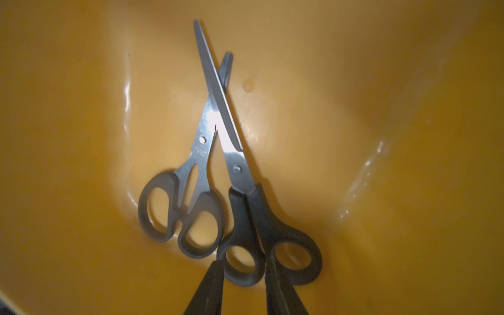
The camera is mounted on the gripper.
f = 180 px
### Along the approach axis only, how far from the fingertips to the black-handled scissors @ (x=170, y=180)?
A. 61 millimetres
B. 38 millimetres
B

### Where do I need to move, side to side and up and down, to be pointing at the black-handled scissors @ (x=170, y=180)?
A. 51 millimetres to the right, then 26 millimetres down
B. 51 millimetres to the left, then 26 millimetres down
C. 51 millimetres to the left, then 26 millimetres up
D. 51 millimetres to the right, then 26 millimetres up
C

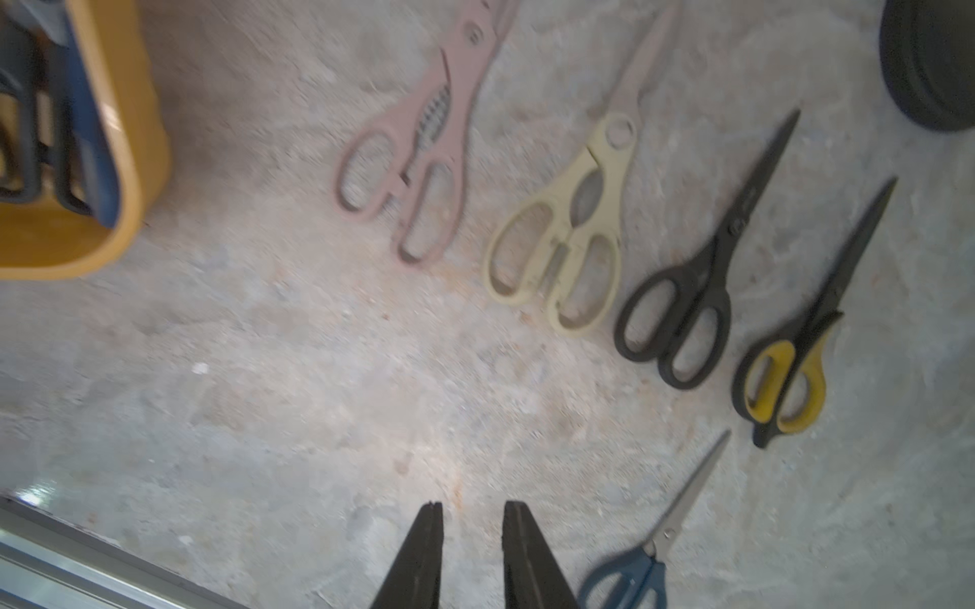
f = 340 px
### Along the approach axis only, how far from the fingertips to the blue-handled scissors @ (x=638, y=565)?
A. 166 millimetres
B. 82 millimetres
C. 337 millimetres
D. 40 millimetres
B

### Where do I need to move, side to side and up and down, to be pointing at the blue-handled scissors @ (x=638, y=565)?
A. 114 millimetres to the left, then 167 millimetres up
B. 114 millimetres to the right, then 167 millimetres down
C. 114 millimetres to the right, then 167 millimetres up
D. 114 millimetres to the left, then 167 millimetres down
B

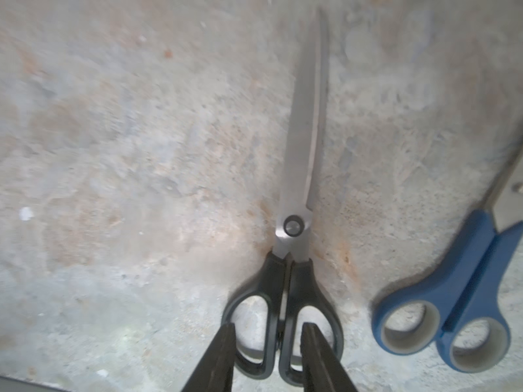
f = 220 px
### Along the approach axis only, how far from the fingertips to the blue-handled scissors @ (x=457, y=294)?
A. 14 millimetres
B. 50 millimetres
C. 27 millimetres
A

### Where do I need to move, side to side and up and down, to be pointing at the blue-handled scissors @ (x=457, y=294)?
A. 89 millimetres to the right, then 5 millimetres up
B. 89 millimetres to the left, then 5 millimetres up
A

